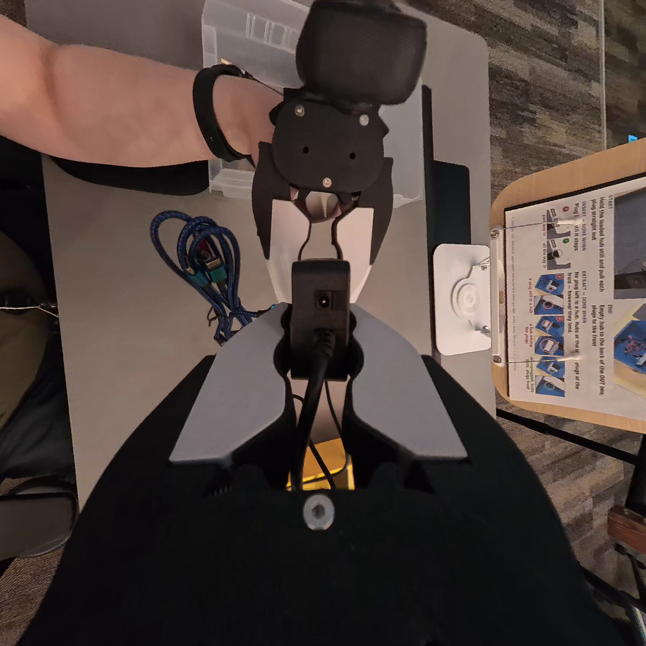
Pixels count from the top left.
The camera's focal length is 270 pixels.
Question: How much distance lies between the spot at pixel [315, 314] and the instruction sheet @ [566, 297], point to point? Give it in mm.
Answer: 423 millimetres

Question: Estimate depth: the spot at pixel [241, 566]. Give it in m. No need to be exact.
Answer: 0.04 metres

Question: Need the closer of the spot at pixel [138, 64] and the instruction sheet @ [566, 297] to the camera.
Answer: the spot at pixel [138, 64]

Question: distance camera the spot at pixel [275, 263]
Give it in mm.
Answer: 196 millimetres

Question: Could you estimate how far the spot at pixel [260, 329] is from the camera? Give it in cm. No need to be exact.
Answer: 11 centimetres

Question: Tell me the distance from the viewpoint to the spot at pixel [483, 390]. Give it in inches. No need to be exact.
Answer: 24 inches

